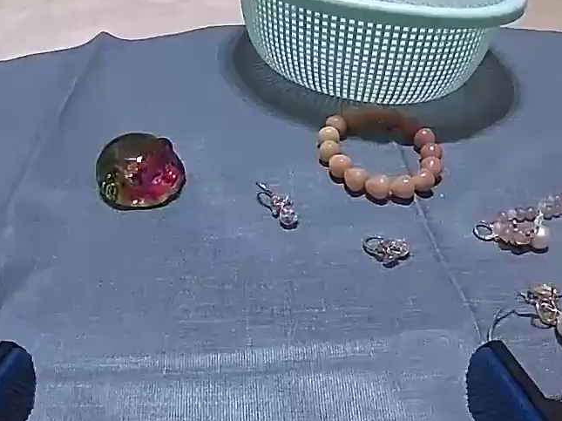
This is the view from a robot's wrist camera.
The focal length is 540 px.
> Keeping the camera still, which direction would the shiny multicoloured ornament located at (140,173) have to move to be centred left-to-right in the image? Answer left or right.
right
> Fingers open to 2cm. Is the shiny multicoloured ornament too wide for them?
yes
